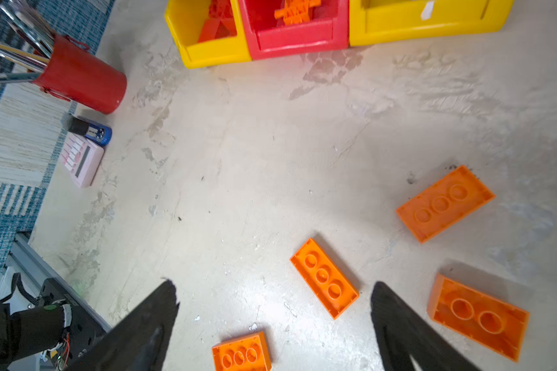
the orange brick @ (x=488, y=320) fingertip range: 0.17 m
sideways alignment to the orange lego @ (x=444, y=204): 0.15 m right
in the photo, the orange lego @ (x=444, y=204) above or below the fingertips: above
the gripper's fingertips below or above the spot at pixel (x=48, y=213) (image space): below
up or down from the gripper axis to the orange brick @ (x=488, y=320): down
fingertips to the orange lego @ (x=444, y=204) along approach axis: 0.10 m
